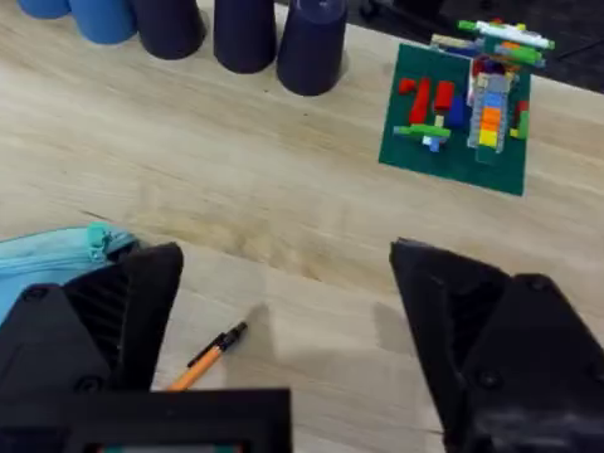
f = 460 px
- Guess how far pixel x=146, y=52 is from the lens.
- ~51.8cm
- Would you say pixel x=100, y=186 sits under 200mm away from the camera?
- No
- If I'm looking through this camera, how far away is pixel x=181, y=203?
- ~46.9cm
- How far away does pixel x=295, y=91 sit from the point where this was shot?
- ~51.8cm
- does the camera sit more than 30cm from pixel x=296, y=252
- Yes
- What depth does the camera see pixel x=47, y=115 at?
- ~48.3cm
